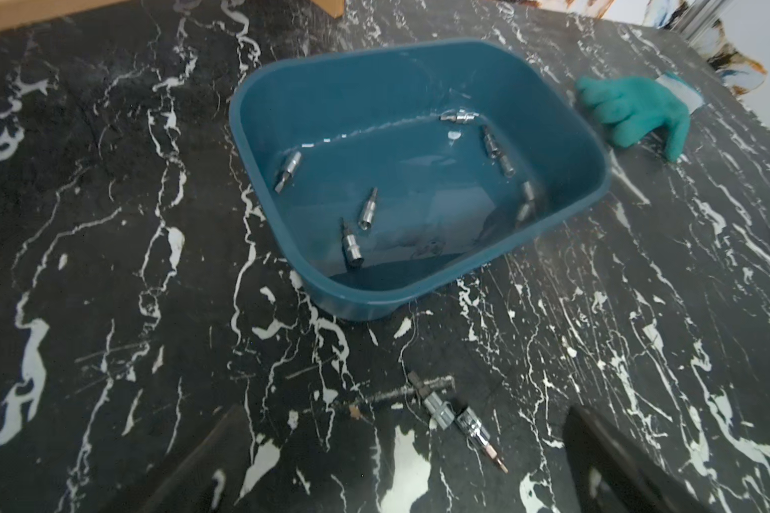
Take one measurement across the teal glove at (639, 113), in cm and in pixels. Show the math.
Real size ≈ 13.1 cm
Opposite edges: (581, 98), (688, 127)
Size in the image = sqrt((688 - 581)^2 + (127 - 98)^2) = 111 px
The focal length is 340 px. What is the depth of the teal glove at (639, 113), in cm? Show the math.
Depth = focal length * real size / size in the image = 340 * 13.1 / 111 = 40.1 cm
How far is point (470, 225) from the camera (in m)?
0.267
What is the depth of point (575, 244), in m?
0.289
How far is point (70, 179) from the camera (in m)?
0.210
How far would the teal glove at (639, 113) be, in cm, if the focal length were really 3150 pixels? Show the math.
Depth = focal length * real size / size in the image = 3150 * 13.1 / 111 = 371.8 cm
